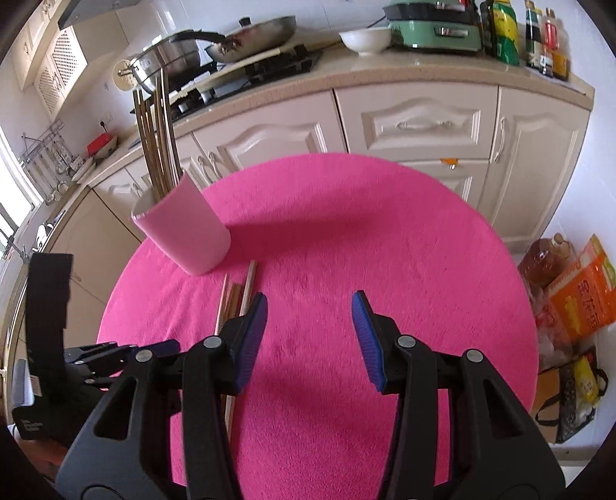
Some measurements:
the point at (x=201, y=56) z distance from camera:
0.764 metres
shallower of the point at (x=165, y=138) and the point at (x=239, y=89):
the point at (x=165, y=138)
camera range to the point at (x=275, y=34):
0.515 metres
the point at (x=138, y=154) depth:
0.638 metres
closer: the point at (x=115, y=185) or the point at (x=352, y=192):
the point at (x=352, y=192)
